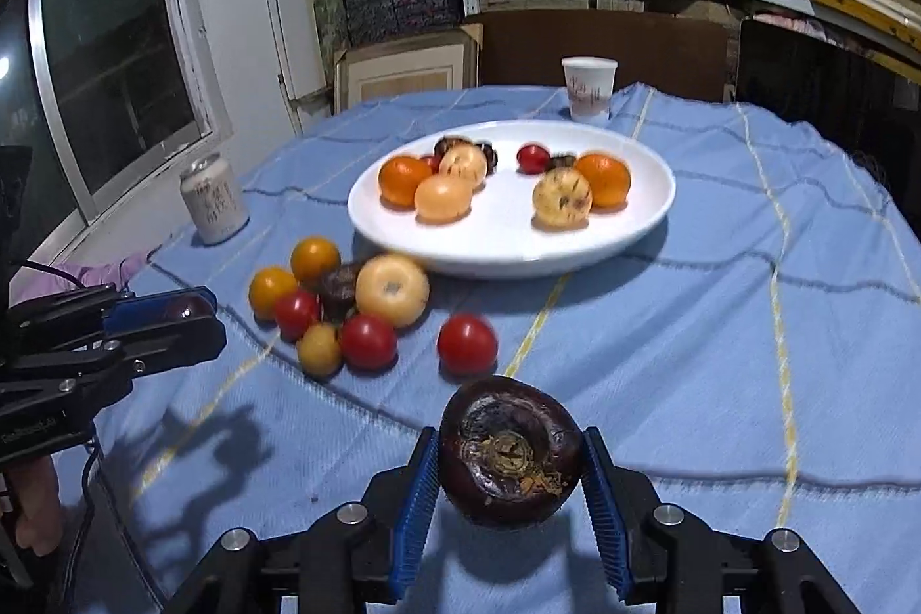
I'd like to know the width of the wrinkled dark fruit @ <511, 446>.
0.040m
Of the white oval plate and the wrinkled dark fruit @ <511, 446>, which is a longer way from the camera?
The white oval plate
Could you estimate how far the paper cup is from the camera?
0.429m
In this picture, how far from the camera is the wrinkly dark fruit @ <336, 289>?
0.238m
